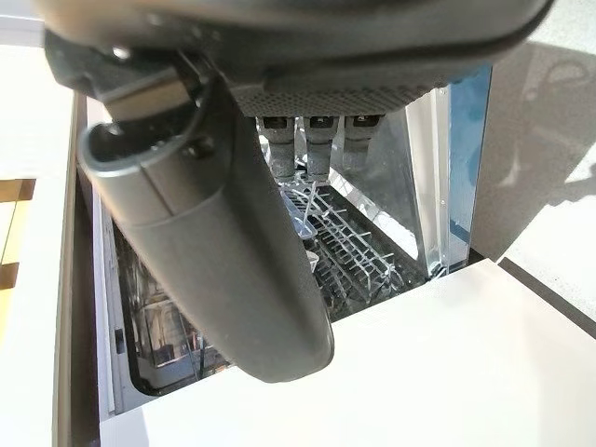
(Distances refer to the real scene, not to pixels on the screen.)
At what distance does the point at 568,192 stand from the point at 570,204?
21 millimetres

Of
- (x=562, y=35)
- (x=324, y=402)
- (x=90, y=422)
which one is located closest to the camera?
(x=90, y=422)

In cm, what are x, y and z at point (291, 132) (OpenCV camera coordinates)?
(-0.2, -5.2, 14.7)

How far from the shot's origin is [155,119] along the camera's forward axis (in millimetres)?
53

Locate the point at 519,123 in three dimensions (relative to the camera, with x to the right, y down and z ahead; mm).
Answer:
(427, -210, 541)

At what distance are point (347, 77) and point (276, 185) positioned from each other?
32 mm

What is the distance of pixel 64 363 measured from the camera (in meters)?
0.286

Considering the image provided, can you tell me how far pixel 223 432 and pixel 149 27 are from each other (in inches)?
13.30

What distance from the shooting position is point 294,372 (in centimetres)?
9.4

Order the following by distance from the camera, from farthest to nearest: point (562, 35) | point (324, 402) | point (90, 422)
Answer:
point (562, 35), point (324, 402), point (90, 422)

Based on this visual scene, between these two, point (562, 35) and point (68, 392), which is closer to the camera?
point (68, 392)

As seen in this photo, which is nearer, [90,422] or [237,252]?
[237,252]

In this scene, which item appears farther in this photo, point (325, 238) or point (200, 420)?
point (325, 238)

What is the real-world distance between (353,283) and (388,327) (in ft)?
0.454

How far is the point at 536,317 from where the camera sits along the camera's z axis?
45.6 cm

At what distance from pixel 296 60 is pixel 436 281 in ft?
1.675

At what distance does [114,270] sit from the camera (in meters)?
0.416

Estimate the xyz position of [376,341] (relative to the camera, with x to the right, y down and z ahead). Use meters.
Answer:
(0.121, 0.161, 0.424)

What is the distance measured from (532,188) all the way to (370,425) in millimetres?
521

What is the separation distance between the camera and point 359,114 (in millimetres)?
97

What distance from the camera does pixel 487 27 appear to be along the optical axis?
0.194 ft

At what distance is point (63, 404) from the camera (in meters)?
0.257

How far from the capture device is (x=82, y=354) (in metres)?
0.313
